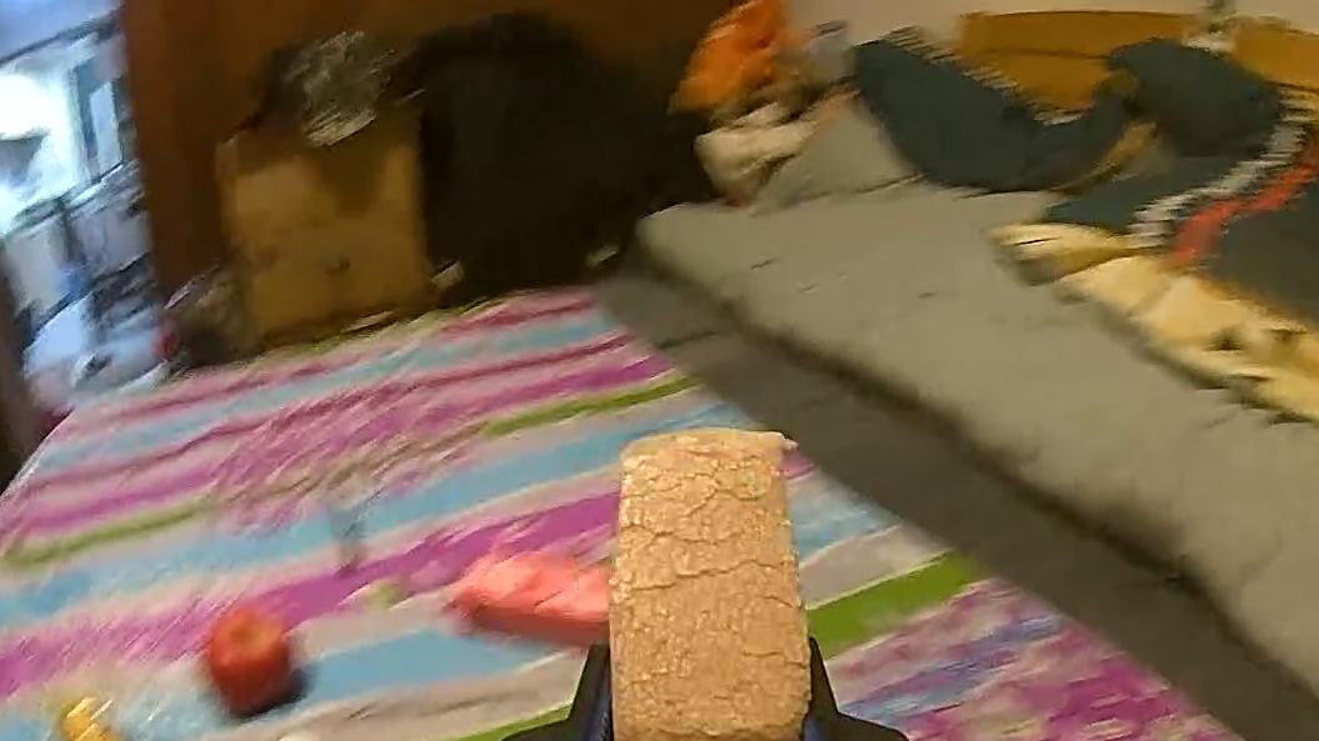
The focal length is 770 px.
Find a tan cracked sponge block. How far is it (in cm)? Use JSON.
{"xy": [709, 611], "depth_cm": 10.7}
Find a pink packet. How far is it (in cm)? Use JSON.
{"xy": [531, 592], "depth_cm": 54.7}
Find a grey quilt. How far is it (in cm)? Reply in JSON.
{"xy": [1075, 411], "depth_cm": 66.5}
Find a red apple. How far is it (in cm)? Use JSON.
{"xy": [250, 655], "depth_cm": 46.1}
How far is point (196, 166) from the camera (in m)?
1.56
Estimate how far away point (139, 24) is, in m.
1.31
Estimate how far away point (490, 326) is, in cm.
118.5
